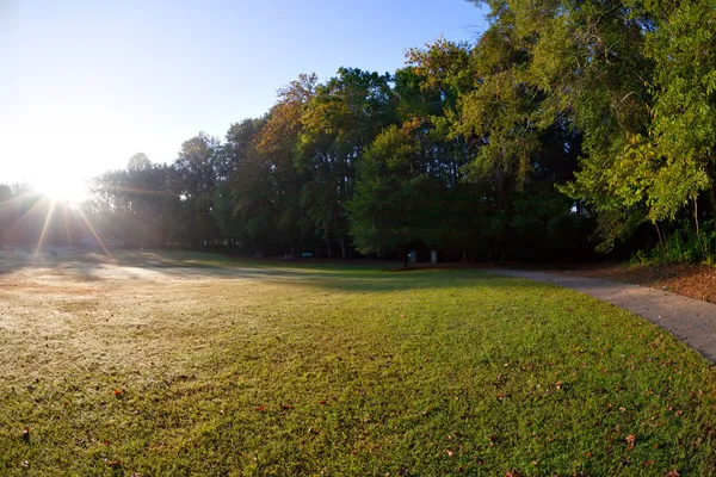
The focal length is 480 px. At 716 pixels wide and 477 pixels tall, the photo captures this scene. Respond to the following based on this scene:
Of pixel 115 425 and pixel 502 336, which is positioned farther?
pixel 502 336

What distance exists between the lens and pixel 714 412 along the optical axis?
4875mm

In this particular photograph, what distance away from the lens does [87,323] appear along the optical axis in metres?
8.67

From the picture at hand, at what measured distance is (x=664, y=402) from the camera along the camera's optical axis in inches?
204

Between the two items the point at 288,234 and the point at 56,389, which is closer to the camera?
the point at 56,389

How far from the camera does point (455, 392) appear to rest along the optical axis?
5.52m

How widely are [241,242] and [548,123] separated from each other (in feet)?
147

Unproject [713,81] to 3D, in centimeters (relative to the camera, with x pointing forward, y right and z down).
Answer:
(819, 601, -266)

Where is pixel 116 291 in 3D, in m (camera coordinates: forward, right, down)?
(14.27, -7.14, 1.57)

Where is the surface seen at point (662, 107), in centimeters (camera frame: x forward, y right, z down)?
(969, 611, -262)

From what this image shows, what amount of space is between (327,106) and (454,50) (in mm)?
8472

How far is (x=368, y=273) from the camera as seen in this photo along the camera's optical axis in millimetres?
23984

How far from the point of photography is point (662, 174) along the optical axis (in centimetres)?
1050

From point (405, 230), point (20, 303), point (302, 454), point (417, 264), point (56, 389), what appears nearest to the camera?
point (302, 454)

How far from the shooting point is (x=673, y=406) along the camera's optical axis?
508 centimetres

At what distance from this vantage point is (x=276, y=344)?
7297mm

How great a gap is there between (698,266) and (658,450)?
12507 millimetres

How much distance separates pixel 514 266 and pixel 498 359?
19.4m

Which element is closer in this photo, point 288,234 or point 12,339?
point 12,339

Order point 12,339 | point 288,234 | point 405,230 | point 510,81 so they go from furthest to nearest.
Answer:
point 288,234
point 405,230
point 510,81
point 12,339

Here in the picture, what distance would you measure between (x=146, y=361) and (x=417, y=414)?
3674mm

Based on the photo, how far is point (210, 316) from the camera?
9.43 m

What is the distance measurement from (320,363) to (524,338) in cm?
325
